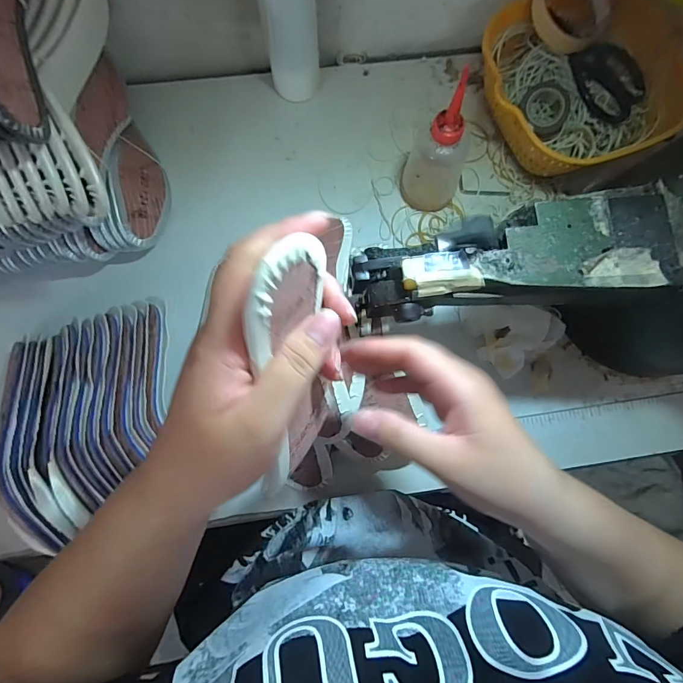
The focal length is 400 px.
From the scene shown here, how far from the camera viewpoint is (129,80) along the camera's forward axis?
44.9 cm

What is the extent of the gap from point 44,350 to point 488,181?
52.5 cm

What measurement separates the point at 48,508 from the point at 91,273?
0.819 ft

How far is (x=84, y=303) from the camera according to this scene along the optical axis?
18.57 inches

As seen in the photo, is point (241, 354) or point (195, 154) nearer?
point (241, 354)

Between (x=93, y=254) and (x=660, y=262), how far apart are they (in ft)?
1.66

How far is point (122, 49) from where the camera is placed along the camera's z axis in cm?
42.2

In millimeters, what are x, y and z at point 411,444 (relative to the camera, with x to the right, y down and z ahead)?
(41, 59, 231)

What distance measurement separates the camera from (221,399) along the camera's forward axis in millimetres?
170

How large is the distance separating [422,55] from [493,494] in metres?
0.53

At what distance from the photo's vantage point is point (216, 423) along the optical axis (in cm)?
17.0

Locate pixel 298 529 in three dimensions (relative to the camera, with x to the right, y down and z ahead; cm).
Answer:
(-3.9, 17.4, 37.4)

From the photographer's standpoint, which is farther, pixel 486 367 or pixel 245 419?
pixel 486 367

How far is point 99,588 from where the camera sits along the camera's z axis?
0.22m

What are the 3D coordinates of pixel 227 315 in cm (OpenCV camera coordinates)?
(-4.7, -1.1, 16.7)

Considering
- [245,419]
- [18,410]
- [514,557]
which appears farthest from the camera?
[18,410]

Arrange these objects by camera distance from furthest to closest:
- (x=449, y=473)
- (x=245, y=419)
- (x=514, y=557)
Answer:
1. (x=514, y=557)
2. (x=449, y=473)
3. (x=245, y=419)

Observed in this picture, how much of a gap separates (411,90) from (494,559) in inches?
20.59

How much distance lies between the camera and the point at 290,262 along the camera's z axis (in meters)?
0.16

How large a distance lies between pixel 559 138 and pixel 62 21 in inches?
18.97

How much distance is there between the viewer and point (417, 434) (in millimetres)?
232

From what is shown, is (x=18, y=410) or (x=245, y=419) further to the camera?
(x=18, y=410)

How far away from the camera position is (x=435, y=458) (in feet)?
0.74
